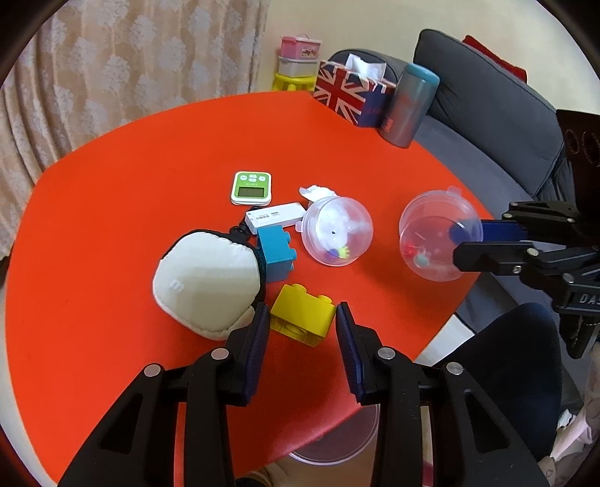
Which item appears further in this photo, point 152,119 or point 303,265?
point 152,119

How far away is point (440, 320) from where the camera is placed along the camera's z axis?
0.185 metres

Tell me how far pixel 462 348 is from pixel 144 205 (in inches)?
21.96

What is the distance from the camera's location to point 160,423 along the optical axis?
0.149ft

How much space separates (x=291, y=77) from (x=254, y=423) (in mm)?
1599

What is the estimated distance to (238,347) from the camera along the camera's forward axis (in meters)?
0.084

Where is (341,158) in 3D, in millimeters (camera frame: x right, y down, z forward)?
(53, -133, 299)

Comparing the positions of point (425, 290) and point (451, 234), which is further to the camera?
point (425, 290)

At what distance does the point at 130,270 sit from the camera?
6.26 inches

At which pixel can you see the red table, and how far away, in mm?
(113, 210), 188 mm

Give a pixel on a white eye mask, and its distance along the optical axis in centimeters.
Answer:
(208, 281), 15.3 centimeters

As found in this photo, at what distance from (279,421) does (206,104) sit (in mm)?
494

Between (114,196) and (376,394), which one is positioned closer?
(376,394)

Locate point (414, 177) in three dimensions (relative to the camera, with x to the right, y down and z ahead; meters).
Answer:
(0.173, -0.120, 0.315)

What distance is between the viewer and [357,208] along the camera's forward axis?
0.590 ft

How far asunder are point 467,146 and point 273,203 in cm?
84.7

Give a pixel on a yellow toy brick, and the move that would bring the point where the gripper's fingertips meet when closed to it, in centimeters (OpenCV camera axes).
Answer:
[302,318], offset (0.0, -0.1, -1.5)

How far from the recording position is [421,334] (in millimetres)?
174

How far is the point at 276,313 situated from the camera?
0.115m

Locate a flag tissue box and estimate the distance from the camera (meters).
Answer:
[354, 94], 0.338 meters

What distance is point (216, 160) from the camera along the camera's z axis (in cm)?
25.4
